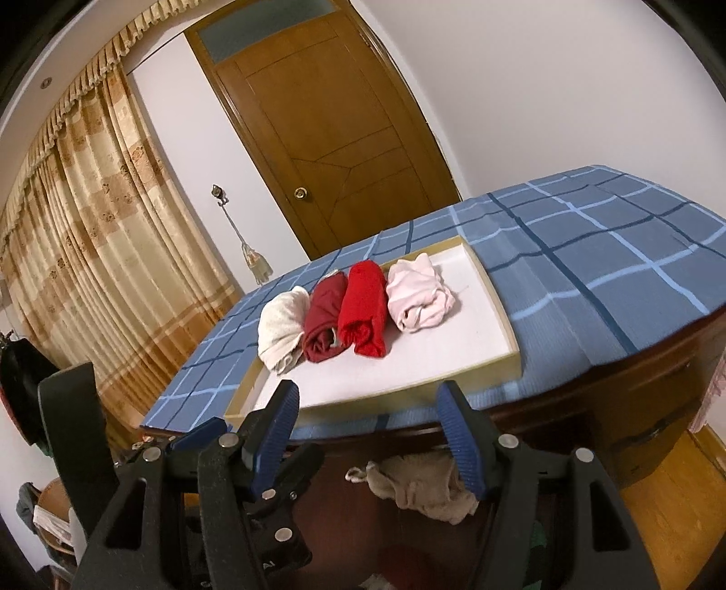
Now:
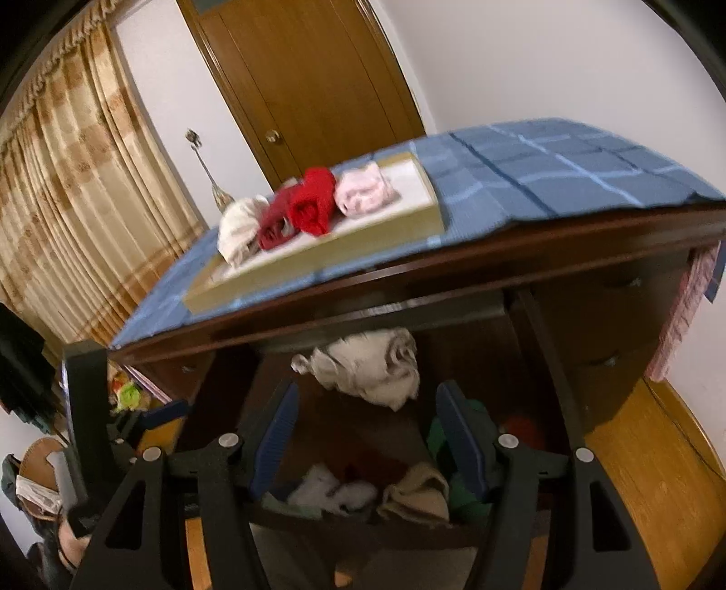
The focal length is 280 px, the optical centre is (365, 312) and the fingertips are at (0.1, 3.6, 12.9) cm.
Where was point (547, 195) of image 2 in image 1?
[620, 312]
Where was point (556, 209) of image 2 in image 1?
[633, 338]
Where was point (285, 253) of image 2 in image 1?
[341, 385]
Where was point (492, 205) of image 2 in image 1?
[567, 334]
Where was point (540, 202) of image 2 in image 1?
[615, 325]
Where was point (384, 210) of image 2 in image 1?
[444, 325]
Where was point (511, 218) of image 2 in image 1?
[591, 363]
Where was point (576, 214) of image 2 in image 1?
[652, 343]
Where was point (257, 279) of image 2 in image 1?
[312, 412]
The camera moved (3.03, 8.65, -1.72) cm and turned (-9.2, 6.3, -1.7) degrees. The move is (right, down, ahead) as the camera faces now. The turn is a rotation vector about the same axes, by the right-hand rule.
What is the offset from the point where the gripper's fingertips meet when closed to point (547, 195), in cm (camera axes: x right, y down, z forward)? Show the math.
Same point in image 1: (620, 312)
Lens distortion: too large to triangulate
Depth by eye ≈ 20.0 cm
Right of the camera ≈ 16.7 cm
Down from the camera ≈ -10.8 cm
From the fingertips = (right, down, depth) − fingertips = (16.7, -10.8, 20.0) − (0.1, 3.6, 12.9) = (16.6, -14.4, 7.1) cm
Would closing now pinch that exact spot? no
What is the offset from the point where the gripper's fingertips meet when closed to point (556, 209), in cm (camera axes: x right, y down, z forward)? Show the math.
Same point in image 1: (633, 338)
Lens distortion: too large to triangulate
Depth by eye ≈ 17.7 cm
Right of the camera ≈ 15.5 cm
Down from the camera ≈ -8.4 cm
From the fingertips = (right, down, depth) − fingertips = (15.5, -8.4, 17.7) − (0.1, 3.6, 12.9) = (15.4, -12.0, 4.8) cm
Would closing now pinch that exact spot? no
